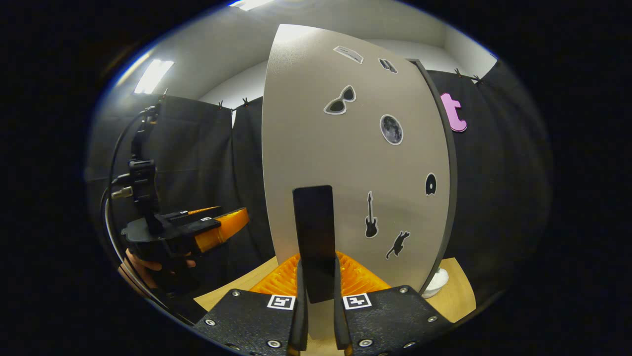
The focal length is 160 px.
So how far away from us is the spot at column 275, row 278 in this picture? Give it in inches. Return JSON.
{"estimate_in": 3.7}
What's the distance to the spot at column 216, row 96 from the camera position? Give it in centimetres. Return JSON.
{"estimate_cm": 126.3}
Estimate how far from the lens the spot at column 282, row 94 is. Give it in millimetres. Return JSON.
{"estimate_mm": 136}
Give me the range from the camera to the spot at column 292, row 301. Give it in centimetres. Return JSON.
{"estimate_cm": 6.2}
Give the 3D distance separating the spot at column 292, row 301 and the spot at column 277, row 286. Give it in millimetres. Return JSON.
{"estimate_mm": 25}
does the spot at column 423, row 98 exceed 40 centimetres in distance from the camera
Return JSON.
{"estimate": false}
